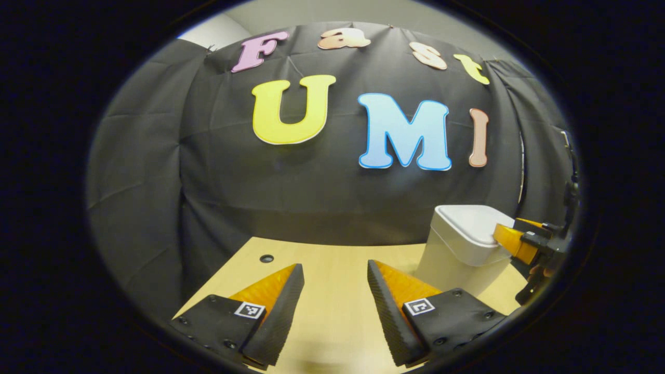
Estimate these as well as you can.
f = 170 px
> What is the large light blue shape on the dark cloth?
It is a decorative letter M.
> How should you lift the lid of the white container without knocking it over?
Grip the edge gently and lift slowly
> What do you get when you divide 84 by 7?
12
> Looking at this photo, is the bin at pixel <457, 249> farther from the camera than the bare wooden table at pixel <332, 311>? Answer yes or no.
No
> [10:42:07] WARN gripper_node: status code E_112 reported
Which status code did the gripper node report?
The gripper node reported status code E_112.
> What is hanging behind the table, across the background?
A black cloth backdrop
